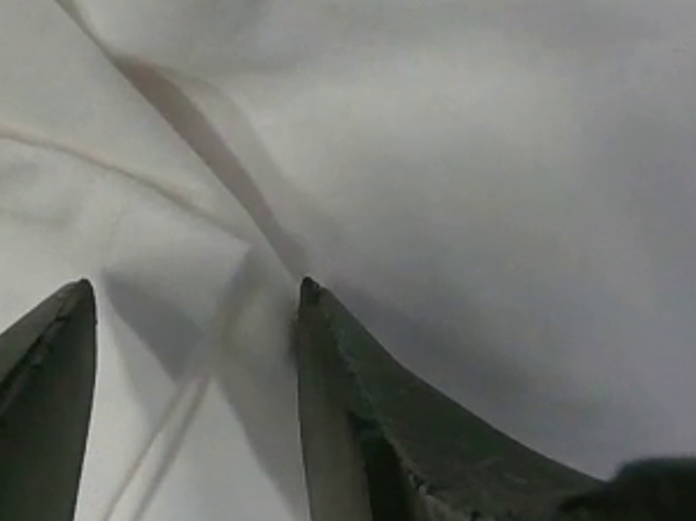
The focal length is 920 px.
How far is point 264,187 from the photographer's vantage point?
147 millimetres

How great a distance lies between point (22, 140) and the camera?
137mm

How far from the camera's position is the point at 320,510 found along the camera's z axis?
117mm

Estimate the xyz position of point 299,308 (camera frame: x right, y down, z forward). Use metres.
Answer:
(-0.008, 0.008, 0.152)

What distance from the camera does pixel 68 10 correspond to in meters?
0.129

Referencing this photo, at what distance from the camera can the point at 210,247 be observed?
0.143 metres

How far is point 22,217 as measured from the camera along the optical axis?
0.147m

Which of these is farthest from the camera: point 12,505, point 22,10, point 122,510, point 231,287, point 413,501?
point 122,510

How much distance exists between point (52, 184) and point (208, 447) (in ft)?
0.194

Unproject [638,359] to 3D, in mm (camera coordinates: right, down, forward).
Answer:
(42, 14, 141)

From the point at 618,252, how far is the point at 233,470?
8.1cm

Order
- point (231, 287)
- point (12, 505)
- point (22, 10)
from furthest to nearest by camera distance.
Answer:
point (231, 287) → point (22, 10) → point (12, 505)

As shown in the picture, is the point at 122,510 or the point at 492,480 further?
the point at 122,510

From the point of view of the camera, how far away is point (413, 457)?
0.081 metres

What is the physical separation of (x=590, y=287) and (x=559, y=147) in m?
0.022

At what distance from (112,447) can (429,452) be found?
0.105 metres

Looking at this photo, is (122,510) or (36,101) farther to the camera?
(122,510)

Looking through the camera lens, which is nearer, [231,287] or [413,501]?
[413,501]

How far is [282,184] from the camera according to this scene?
0.146 m

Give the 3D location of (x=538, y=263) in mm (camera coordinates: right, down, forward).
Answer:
(27, 0, 138)

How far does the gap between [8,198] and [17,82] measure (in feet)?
0.072

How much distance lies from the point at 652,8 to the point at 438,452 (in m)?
0.061

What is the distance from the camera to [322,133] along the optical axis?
140 millimetres
